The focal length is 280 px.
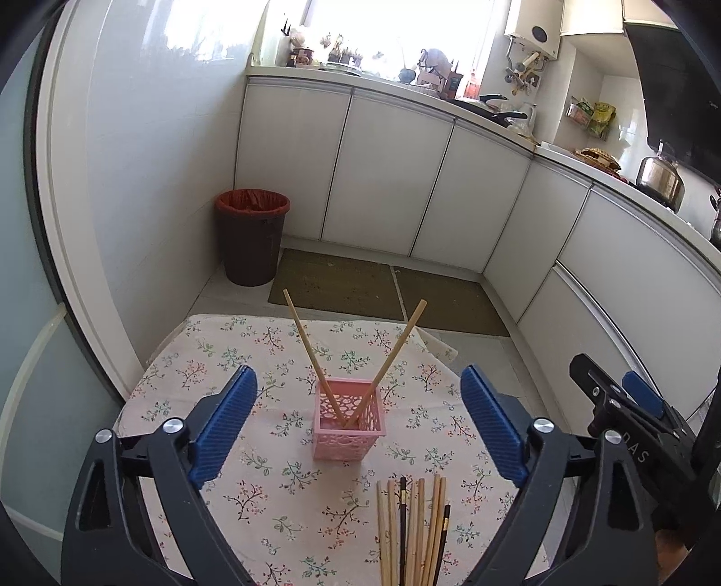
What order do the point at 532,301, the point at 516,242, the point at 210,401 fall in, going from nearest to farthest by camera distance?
1. the point at 210,401
2. the point at 532,301
3. the point at 516,242

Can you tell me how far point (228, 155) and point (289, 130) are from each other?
242mm

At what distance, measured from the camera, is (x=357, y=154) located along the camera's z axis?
3.128ft

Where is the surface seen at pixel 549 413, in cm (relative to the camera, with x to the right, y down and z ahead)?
(67.6, 42.5, 76.1)

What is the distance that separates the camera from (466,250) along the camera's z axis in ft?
4.059

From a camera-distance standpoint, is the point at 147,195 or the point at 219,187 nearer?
the point at 147,195

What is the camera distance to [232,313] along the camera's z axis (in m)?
0.845

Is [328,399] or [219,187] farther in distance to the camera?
[219,187]

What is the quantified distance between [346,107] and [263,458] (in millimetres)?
1042

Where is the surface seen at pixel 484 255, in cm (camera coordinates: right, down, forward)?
(60.1, -19.3, 125.2)

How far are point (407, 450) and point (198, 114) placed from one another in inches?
35.17

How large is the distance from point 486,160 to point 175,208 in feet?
3.688

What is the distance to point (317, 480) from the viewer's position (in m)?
0.298

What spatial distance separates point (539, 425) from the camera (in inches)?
2.77

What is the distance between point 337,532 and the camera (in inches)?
9.58

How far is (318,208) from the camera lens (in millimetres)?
1087

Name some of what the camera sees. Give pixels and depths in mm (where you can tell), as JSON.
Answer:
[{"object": "red liner", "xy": [254, 200], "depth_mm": 966}, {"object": "floral tablecloth", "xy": [234, 360]}, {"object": "pink lattice holder", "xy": [349, 426]}]

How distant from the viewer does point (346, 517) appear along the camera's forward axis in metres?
0.263
